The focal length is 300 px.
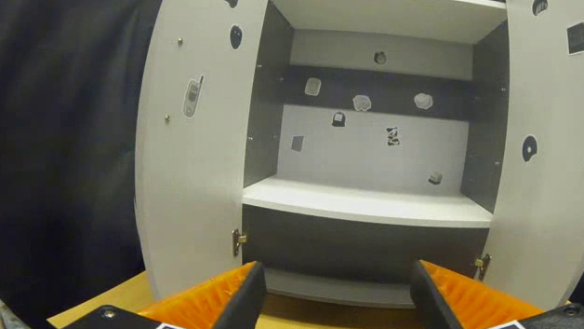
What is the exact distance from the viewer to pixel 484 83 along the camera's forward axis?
564 millimetres

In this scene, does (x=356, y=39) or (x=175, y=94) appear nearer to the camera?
(x=175, y=94)

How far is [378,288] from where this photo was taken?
1.816 feet

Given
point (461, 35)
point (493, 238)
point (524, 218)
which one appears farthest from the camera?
point (461, 35)

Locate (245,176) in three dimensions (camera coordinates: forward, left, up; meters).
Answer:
(0.603, 0.093, -0.029)

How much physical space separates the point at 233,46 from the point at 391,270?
608mm

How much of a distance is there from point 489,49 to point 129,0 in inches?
48.04

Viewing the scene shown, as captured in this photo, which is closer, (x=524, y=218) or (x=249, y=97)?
(x=524, y=218)

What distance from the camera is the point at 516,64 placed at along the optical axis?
37.0cm

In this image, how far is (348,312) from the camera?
64.0 cm

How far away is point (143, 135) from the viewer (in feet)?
0.92

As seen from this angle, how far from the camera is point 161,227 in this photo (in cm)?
32.1

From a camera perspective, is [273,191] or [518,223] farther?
[273,191]

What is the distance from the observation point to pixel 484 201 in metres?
0.53

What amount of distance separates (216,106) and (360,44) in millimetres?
486

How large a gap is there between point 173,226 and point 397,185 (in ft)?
1.92

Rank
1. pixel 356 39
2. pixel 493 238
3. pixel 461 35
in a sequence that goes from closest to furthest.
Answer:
pixel 493 238 → pixel 461 35 → pixel 356 39

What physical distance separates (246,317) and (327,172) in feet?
2.22

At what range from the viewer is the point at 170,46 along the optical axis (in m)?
0.29

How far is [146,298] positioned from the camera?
617mm

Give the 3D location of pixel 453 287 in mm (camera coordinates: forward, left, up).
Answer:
(112, -68, -66)

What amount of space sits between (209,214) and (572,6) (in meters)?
0.59

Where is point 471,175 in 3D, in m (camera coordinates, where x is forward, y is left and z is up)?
(0.623, -0.419, -0.042)
